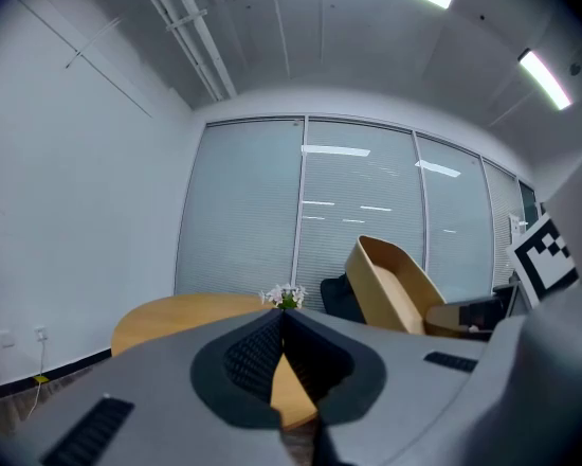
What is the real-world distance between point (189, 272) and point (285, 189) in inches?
41.94

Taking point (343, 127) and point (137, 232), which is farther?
point (343, 127)

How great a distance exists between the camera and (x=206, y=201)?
4.109 ft

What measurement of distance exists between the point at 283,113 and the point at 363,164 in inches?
34.09

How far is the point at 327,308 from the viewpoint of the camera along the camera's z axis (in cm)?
82.7

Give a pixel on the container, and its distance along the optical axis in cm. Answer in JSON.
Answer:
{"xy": [393, 284], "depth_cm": 22.0}

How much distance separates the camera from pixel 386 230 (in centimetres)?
116.1

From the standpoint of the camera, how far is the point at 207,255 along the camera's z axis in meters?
1.199

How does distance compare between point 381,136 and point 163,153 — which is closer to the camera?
point 163,153

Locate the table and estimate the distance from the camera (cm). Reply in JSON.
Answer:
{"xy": [179, 312], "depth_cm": 60.4}

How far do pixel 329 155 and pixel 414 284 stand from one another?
128.3cm

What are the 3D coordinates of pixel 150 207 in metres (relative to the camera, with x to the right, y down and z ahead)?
(-1.106, -0.209, 0.997)

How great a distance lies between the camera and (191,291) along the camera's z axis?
1.166 meters

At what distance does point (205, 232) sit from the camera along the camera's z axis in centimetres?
122.2

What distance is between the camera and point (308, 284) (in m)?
1.139

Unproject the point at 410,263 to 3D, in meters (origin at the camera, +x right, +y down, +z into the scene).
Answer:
(0.186, 0.047, 0.218)

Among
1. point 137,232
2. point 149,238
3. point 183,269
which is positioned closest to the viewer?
point 137,232

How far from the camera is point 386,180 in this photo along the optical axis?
47.46 inches

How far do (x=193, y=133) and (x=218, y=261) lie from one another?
52.41 inches
